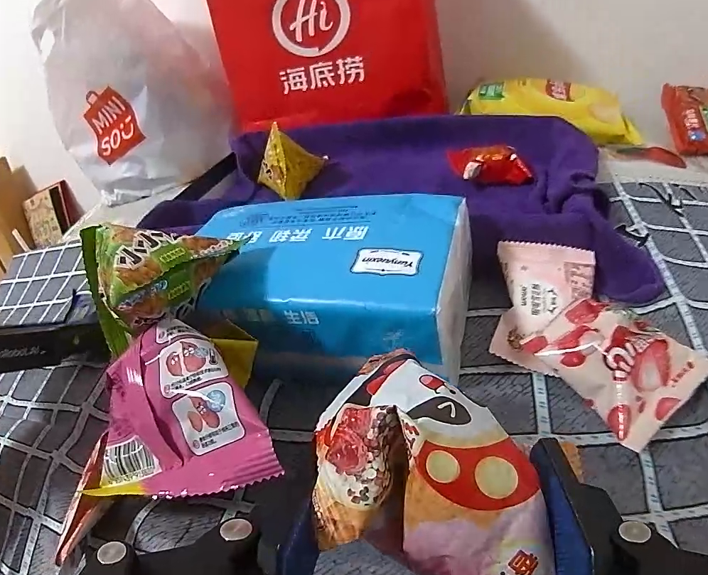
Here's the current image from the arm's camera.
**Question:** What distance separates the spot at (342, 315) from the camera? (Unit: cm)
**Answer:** 16.8 cm

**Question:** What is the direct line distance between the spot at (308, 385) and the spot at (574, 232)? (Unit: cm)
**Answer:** 15.8 cm

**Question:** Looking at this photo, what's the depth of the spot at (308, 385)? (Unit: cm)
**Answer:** 20.8 cm

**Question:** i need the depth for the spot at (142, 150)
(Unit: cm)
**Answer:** 47.5 cm

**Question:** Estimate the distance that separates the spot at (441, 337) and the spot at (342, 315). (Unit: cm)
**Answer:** 3.9 cm

